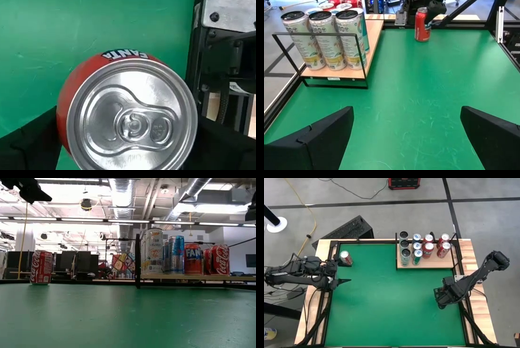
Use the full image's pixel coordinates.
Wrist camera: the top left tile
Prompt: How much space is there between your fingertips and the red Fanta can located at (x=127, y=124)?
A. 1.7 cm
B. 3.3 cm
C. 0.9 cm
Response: B. 3.3 cm

